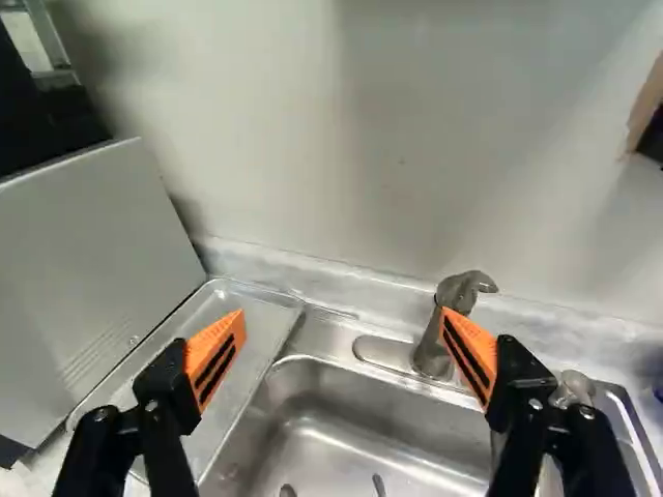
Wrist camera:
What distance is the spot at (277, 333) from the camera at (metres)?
0.469 metres

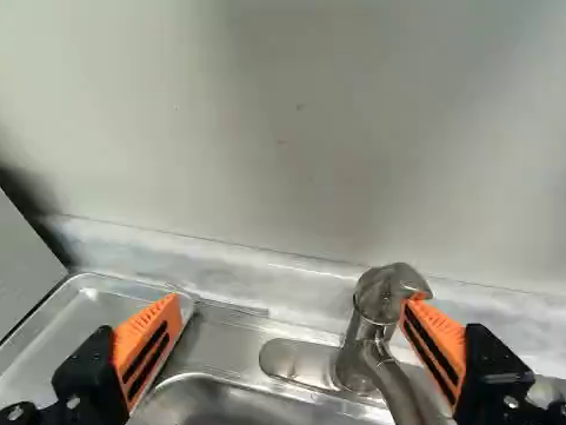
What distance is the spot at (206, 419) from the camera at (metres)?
0.417 metres

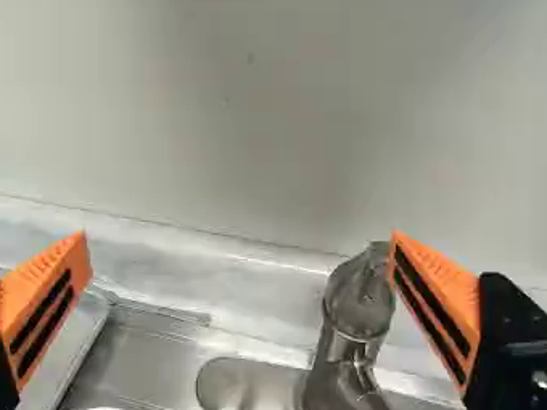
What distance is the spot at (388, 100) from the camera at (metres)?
0.295 metres

